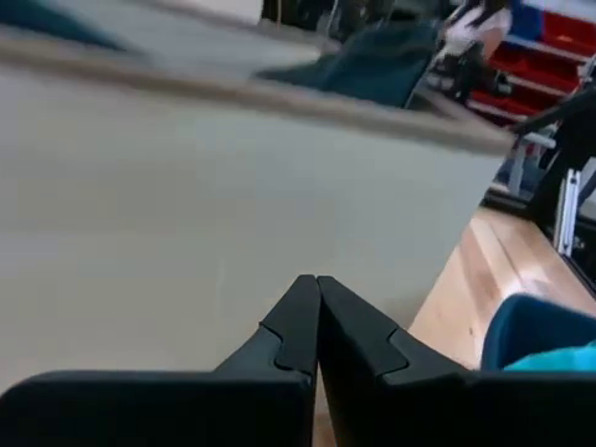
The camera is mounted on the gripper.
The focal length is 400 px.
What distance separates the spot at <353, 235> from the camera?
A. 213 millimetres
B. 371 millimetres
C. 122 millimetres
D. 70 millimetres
A

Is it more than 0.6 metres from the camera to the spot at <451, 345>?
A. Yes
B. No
B

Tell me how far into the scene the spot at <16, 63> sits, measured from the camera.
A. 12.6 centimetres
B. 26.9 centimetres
A

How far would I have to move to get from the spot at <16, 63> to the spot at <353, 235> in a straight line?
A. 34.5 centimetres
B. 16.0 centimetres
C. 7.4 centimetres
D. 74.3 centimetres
B

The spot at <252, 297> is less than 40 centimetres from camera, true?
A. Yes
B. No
A

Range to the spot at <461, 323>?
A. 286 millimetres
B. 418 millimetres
B

